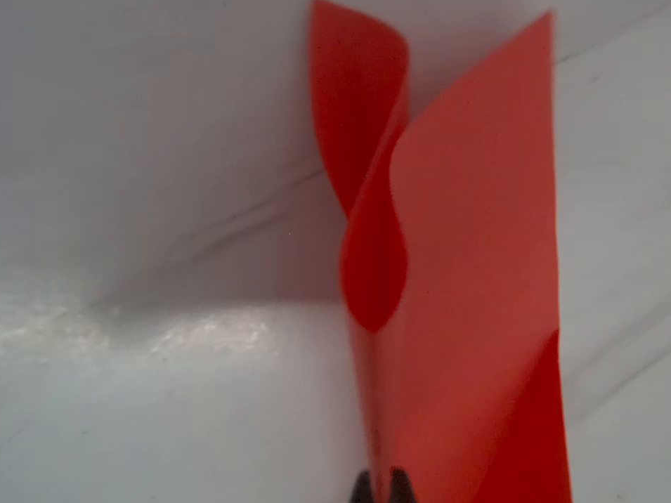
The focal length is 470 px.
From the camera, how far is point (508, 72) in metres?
0.115

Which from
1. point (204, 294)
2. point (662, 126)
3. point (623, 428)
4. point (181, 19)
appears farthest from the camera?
point (623, 428)

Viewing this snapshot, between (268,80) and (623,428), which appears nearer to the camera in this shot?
(268,80)

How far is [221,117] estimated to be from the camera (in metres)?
0.102

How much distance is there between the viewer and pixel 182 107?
0.099 m

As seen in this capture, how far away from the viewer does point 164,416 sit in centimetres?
12.6

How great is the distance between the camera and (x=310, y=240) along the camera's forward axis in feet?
0.390

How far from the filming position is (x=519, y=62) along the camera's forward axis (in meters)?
0.115

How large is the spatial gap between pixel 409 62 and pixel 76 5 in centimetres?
6.7

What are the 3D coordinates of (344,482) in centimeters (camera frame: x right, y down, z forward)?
(0.4, 6.8, 15.3)

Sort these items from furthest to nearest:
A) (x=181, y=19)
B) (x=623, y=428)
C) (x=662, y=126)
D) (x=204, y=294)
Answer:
(x=623, y=428)
(x=662, y=126)
(x=204, y=294)
(x=181, y=19)

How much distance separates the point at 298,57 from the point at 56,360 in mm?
83

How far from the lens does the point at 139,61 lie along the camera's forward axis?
9.4 cm

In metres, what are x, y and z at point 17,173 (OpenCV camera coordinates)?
(-0.060, -0.014, 0.096)

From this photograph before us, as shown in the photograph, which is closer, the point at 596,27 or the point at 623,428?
the point at 596,27

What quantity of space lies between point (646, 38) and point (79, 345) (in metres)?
0.165

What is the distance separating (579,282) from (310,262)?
0.305 ft

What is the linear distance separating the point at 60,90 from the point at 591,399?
0.627 feet

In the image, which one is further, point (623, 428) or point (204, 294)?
point (623, 428)

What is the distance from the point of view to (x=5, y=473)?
11.9 cm

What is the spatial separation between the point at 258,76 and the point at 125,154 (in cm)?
3.1

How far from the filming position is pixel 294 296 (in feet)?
0.405

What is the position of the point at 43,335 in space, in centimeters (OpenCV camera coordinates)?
(-6.3, 1.7, 10.9)
